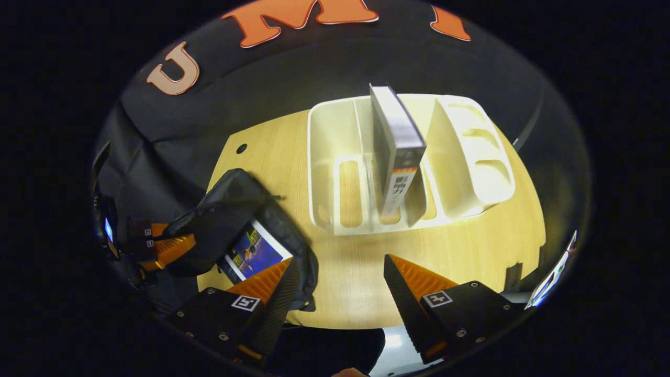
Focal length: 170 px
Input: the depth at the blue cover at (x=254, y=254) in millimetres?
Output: 316
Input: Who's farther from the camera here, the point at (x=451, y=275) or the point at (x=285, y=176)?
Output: point at (x=285, y=176)
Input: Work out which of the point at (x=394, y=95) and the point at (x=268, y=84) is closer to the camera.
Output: point at (x=394, y=95)
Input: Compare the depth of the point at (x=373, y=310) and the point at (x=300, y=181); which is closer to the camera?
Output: point at (x=373, y=310)
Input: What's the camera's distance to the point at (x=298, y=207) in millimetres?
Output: 392
